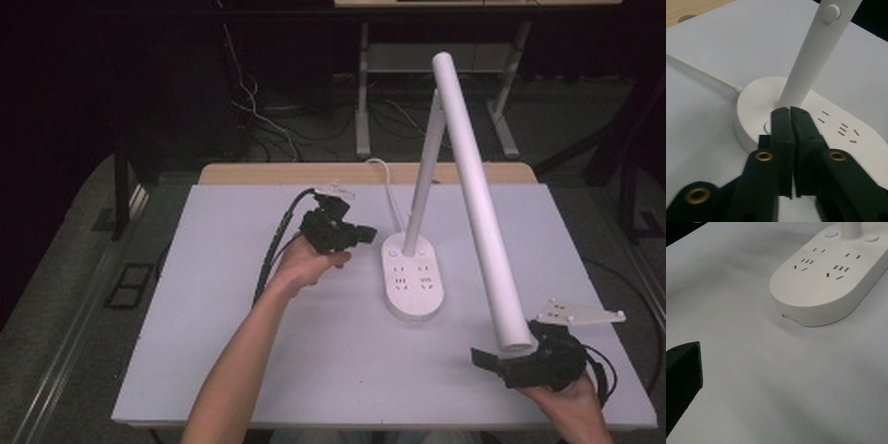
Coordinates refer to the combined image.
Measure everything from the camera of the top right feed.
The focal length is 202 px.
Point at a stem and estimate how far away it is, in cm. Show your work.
Pixel: (809, 51)
Endpoints: (803, 44), (827, 58)
Size in pixels = √((827 - 803)² + (58 - 44)²) = 28 px
Real size ≈ 2.0 cm
Depth = focal length · real size / size in pixels = 202 · 2.0 / 28 = 14.4 cm
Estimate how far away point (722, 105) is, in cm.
23.5
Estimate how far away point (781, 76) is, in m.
0.29
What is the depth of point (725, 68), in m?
0.27
